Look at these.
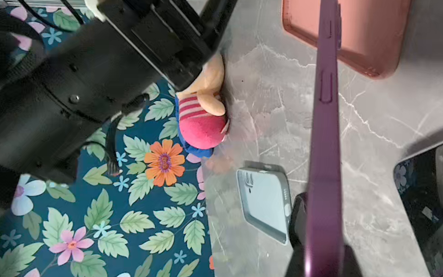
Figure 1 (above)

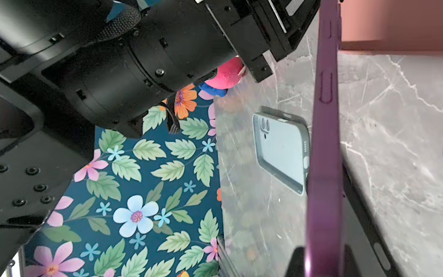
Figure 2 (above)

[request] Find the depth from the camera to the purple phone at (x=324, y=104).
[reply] 0.081 metres
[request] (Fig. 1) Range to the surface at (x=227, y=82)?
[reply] 0.526 metres
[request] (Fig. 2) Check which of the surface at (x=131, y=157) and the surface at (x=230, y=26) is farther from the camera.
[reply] The surface at (x=131, y=157)
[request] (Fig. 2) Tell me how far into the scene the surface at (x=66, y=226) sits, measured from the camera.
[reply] 0.838 metres
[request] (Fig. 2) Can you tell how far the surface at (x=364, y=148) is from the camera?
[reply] 0.233 metres
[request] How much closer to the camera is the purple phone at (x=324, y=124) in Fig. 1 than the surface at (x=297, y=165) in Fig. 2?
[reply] 0.278 metres
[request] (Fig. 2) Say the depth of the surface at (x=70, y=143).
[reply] 0.224 metres
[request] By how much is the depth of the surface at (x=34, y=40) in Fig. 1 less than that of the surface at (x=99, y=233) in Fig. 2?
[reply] 0.621 metres
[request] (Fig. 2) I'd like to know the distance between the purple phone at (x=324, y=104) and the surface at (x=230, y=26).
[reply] 0.115 metres
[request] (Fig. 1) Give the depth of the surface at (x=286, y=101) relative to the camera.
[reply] 0.326 metres
